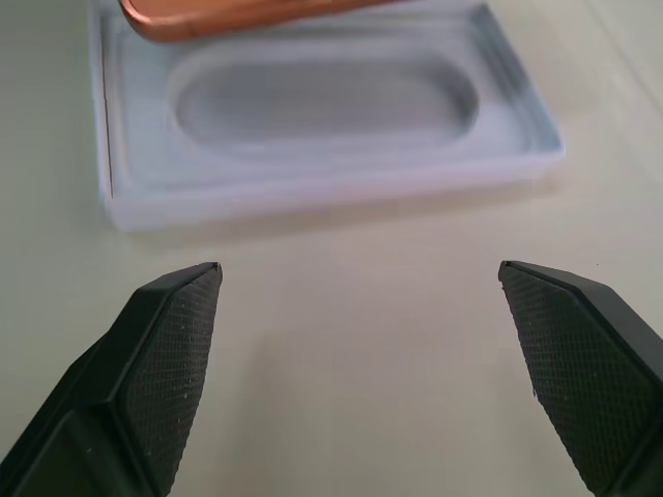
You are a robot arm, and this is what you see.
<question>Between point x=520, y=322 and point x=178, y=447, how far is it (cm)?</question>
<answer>about 7.7 cm</answer>
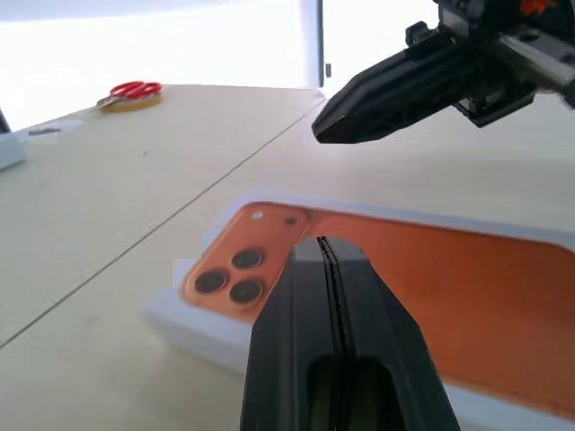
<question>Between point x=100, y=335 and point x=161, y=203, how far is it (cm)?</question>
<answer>about 14.8 cm</answer>
